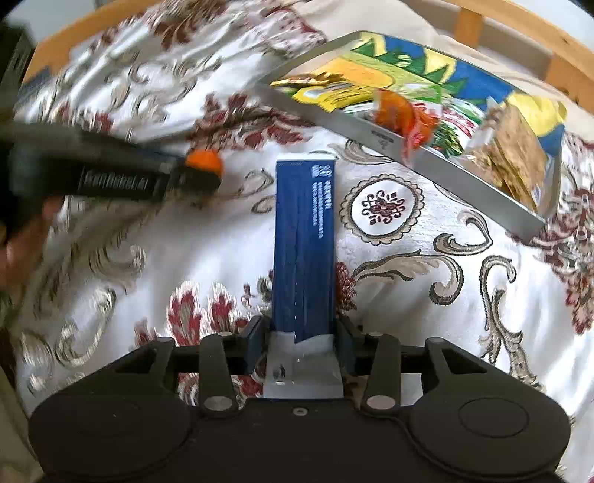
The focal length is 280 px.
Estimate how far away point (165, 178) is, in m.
0.123
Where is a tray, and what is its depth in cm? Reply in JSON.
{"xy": [512, 215], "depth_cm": 18.0}
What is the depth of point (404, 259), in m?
0.178
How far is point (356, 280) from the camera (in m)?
0.170
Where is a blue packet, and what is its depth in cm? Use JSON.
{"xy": [304, 232], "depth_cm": 17.6}
